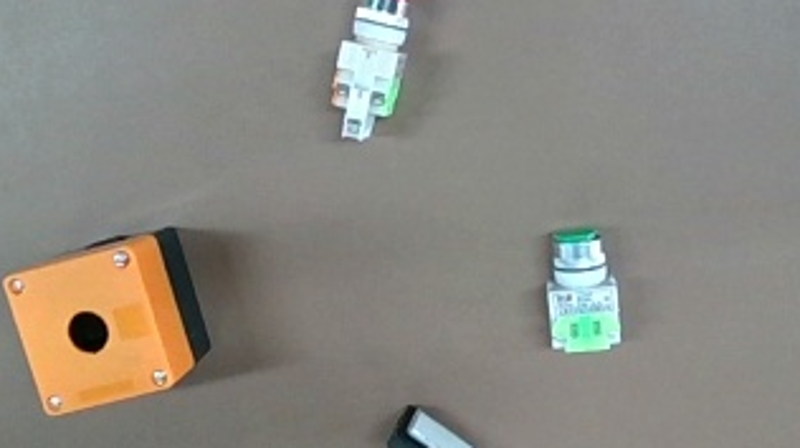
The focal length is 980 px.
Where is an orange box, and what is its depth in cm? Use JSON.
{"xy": [110, 317], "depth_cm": 49.3}
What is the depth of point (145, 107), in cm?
54.6
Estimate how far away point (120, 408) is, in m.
0.572
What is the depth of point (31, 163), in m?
0.553
